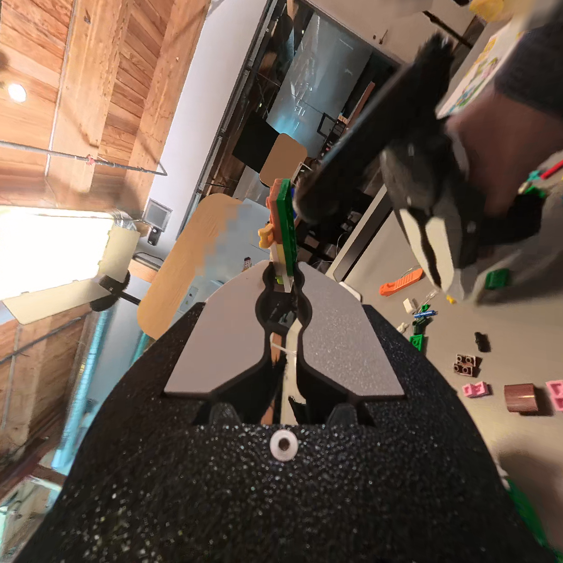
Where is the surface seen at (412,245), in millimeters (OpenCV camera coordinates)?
(126, -34, 227)

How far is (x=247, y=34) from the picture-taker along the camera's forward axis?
3.140m

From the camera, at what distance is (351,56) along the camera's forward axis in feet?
10.571

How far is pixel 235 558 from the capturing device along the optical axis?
0.120 feet

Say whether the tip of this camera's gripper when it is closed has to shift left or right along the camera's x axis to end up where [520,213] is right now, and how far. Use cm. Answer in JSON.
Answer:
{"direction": "right", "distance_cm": 15.7}

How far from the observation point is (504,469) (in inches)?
5.61

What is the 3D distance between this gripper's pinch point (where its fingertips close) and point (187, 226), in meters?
0.447

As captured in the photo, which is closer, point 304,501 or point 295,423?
point 304,501

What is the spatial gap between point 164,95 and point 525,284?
4504mm

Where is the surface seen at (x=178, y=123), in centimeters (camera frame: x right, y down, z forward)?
(-153.0, -235.2, 350.6)

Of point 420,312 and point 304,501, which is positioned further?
point 420,312

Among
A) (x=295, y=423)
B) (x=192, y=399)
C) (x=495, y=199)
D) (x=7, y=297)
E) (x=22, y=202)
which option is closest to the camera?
(x=192, y=399)

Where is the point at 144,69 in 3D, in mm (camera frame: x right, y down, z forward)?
(-1787, -2770, 3080)

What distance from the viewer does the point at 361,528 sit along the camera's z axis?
0.129ft

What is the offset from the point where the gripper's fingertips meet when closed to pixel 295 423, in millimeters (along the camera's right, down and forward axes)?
(25, 264, 280)

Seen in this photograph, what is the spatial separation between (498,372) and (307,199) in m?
0.185

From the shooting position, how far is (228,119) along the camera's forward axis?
355.6cm

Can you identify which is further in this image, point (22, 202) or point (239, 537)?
point (22, 202)

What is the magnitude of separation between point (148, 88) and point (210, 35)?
1091mm

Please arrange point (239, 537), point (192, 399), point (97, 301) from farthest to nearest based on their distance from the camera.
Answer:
point (97, 301) → point (192, 399) → point (239, 537)

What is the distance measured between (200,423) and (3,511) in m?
7.563

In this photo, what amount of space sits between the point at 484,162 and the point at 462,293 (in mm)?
100

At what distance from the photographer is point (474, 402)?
17.5 centimetres

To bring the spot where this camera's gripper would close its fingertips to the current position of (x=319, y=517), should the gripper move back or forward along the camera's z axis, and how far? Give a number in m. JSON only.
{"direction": "back", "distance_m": 0.103}

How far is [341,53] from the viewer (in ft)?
10.557

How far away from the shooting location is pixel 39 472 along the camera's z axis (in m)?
4.300

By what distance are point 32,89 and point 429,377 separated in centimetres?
353.2
